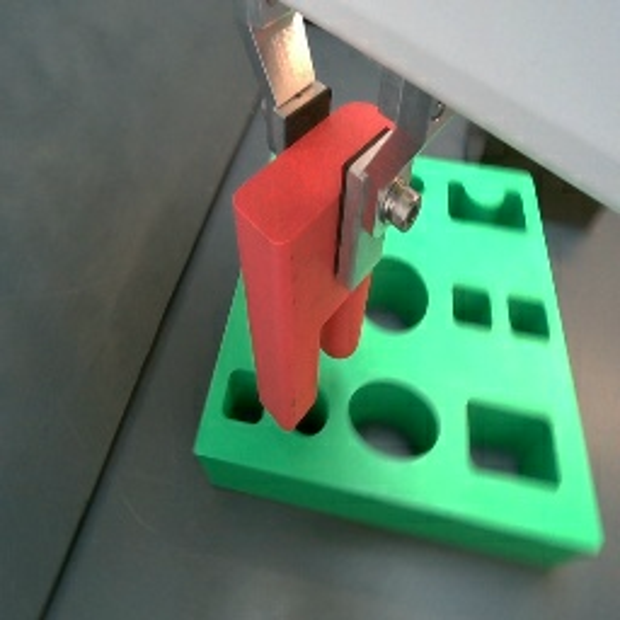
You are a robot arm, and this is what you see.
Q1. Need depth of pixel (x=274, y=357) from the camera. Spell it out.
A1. six inches

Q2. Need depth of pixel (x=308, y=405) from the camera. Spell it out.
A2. eight inches

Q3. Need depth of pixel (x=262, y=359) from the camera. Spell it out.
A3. six inches

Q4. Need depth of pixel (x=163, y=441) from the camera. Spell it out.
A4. eleven inches

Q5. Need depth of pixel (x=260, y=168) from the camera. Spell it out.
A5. sixteen inches

